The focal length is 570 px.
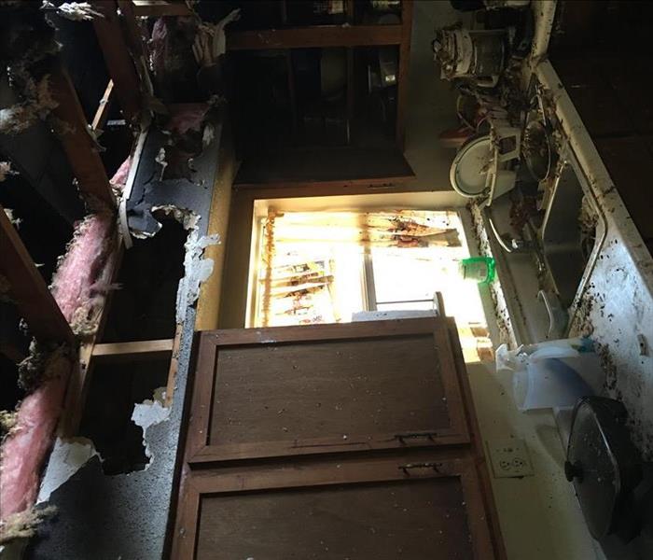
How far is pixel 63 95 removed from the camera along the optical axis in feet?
5.78

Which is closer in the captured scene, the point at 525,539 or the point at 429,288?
the point at 525,539

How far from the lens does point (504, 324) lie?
2.30 metres

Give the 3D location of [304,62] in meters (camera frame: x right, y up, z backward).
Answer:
(-0.10, 1.00, -2.64)

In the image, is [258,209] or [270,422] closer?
[270,422]

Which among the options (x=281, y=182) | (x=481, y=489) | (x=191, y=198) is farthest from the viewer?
(x=281, y=182)

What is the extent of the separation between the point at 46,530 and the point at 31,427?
0.93 feet

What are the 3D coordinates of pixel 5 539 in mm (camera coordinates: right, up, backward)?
(-775, -627, -1382)

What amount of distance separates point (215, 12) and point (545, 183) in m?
1.54

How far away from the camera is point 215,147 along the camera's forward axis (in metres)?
2.37

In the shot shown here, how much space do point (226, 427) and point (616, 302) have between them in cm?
119

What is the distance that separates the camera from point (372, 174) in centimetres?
264

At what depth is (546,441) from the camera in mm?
1892

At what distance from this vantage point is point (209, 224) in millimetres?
2111

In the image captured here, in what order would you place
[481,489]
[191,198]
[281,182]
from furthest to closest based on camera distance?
[281,182] > [191,198] > [481,489]

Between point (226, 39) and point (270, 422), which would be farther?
point (226, 39)

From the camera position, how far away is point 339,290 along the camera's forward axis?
251 cm

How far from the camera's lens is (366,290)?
8.27ft

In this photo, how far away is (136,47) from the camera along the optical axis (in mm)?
2236

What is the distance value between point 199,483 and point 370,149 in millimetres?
1795

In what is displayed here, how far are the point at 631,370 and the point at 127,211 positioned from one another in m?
1.76

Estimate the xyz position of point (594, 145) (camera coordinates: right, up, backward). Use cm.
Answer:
(87, 44, -186)

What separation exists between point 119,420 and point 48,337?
0.63 meters
